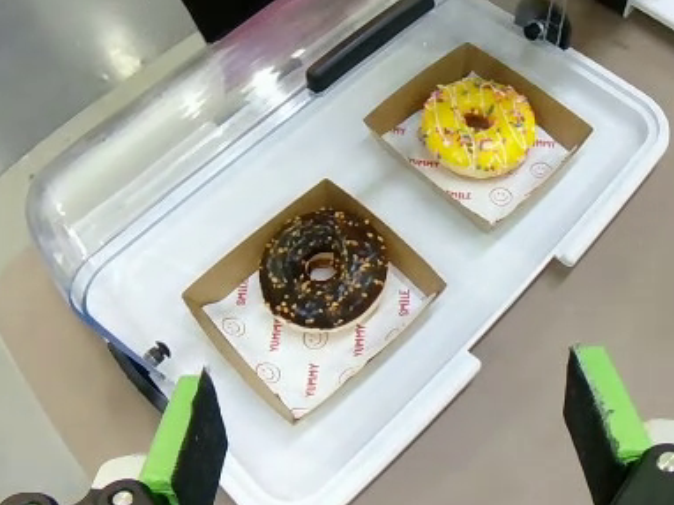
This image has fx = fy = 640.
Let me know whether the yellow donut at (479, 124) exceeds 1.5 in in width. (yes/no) Yes
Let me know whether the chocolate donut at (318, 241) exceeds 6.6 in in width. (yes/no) No
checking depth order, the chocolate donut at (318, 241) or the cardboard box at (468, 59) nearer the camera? chocolate donut
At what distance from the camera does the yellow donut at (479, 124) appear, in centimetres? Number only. 51.9
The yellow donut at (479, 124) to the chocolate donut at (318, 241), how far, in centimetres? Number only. 16.5
